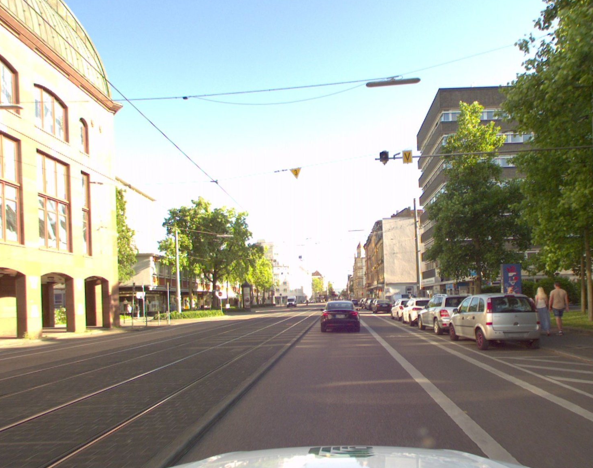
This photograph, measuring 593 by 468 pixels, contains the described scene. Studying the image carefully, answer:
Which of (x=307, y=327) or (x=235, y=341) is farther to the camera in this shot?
(x=307, y=327)

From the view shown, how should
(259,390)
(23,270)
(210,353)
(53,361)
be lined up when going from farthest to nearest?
(23,270) > (53,361) > (210,353) > (259,390)

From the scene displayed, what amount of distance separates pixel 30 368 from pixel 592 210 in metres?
18.5

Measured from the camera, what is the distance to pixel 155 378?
822cm

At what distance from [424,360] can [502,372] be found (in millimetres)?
2116

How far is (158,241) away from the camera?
172 ft

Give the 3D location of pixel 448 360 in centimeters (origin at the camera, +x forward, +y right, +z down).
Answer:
(881, 369, 301)

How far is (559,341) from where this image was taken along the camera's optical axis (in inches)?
423

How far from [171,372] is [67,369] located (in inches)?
138

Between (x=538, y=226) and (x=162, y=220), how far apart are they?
47.0 metres

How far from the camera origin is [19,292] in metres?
21.9

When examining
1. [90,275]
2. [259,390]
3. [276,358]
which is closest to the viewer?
[259,390]

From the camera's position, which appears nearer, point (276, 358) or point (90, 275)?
point (276, 358)

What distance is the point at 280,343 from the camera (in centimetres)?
1310

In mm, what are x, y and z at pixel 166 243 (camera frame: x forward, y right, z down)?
(51240, -15822, 1491)

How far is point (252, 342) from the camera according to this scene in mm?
14143

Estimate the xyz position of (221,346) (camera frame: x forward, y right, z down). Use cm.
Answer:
(1339, -251, 386)

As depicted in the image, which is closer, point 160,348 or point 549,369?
point 549,369

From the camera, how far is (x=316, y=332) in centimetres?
1735

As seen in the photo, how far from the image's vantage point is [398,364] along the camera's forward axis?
8.65 m

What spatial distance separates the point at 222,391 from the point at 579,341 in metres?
10.6

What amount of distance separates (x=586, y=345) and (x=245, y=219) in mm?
56074

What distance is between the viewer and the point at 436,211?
26973 mm
